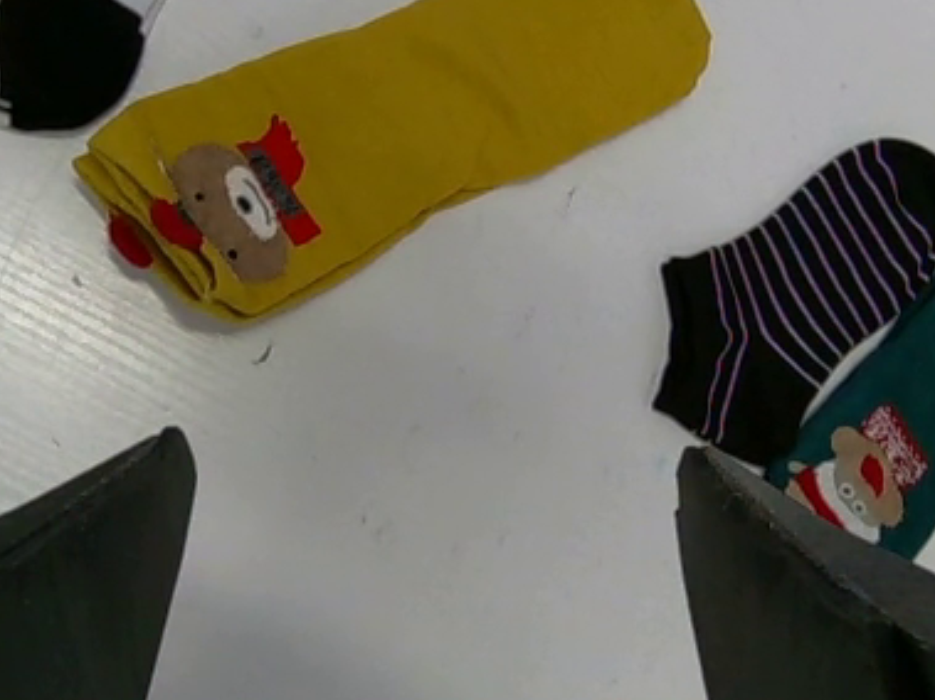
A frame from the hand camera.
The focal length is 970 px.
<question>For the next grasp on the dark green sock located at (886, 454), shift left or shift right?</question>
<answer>right</answer>
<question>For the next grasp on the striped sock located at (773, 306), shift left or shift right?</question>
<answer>right</answer>
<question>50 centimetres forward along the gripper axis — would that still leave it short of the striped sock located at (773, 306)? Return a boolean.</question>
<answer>False</answer>
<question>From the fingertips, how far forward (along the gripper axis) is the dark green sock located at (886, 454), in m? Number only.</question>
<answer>0.17</answer>
